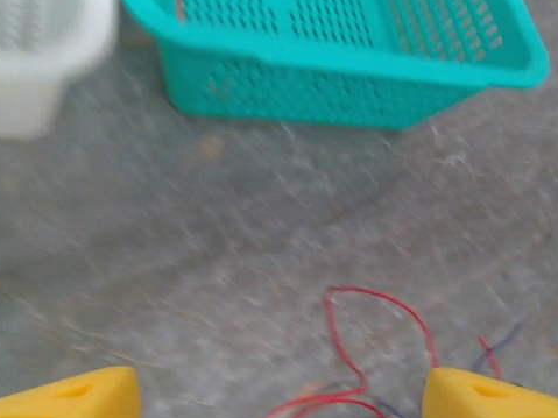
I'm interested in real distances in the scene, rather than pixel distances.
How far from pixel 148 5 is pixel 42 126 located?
0.107 meters

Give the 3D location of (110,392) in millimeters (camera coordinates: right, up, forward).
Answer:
(-30, -32, 79)

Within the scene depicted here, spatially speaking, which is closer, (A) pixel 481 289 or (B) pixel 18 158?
(B) pixel 18 158

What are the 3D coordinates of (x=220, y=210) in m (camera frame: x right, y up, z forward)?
(-0.037, -0.001, 0.293)

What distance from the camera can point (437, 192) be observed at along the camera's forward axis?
1.181 ft

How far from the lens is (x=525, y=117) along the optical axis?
43.9 cm

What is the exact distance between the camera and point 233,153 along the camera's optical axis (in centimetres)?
31.5

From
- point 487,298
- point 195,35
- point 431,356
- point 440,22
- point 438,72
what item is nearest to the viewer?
point 195,35

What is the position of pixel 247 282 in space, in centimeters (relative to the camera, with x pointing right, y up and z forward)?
(-1.9, -4.5, 27.8)

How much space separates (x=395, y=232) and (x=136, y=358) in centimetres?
19.3

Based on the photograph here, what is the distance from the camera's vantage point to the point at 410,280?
31.6cm

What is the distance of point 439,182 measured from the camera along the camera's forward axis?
365 millimetres

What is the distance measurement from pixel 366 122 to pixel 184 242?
166 mm

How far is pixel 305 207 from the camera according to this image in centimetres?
31.4

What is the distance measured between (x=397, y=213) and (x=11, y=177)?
254mm

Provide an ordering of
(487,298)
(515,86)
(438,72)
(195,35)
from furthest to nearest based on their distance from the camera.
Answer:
(487,298) → (515,86) → (438,72) → (195,35)

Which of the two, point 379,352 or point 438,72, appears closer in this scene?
point 438,72

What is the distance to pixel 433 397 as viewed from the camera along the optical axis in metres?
0.088

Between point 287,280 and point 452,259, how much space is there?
13.2cm

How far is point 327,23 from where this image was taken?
1.307ft

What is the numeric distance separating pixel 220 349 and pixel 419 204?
187mm

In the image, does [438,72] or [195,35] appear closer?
[195,35]

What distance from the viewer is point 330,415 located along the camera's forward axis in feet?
0.850
